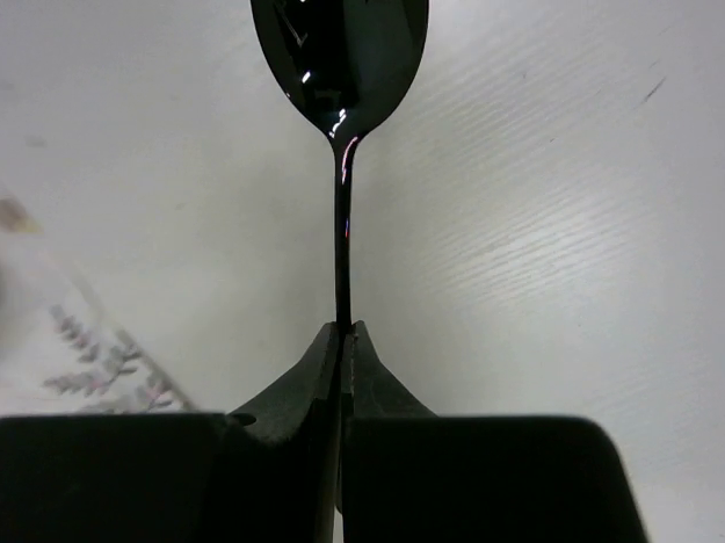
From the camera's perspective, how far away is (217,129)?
0.179 m

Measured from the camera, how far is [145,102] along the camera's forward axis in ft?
0.577

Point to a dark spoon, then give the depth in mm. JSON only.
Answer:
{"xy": [342, 38], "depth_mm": 114}

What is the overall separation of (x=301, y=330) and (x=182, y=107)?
0.348 ft

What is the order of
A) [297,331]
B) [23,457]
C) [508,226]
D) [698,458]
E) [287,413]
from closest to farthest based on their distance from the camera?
[23,457] < [287,413] < [508,226] < [297,331] < [698,458]

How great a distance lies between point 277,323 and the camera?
0.212m

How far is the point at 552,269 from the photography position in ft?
0.651

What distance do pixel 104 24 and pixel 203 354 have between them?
5.59 inches

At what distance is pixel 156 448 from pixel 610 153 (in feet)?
0.635

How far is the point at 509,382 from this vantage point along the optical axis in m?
0.222

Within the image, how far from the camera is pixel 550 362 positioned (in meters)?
0.217

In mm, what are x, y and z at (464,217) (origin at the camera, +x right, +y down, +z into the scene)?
(42, -22, 190)

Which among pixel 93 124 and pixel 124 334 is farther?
pixel 124 334

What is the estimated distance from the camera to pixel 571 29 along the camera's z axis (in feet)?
0.532

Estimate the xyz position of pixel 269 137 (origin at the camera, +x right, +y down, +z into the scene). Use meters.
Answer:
(-0.036, -0.053, 0.180)

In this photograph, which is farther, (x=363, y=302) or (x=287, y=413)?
(x=363, y=302)

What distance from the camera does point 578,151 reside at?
179mm

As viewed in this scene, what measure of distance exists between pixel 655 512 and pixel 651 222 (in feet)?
0.576
